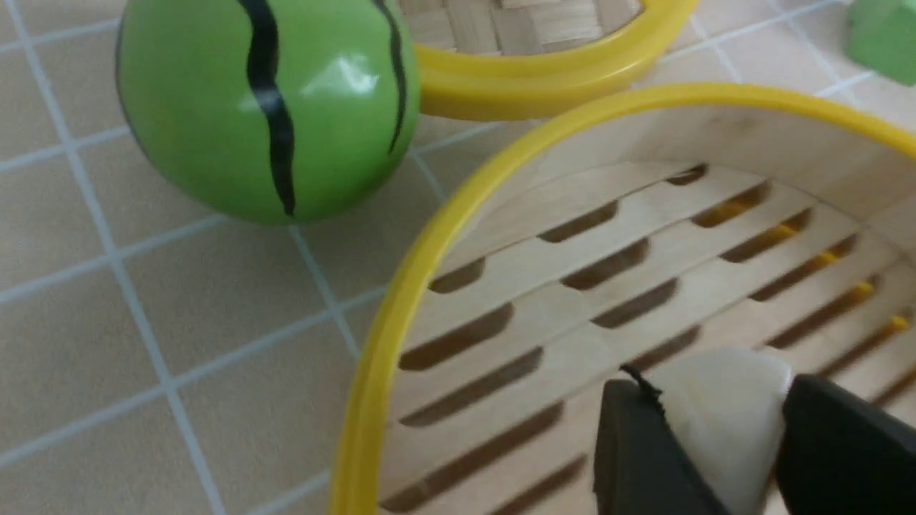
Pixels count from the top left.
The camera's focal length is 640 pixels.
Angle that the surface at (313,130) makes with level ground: 48°
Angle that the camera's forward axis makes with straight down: 29°
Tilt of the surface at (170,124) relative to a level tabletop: 62°
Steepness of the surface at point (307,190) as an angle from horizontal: 78°
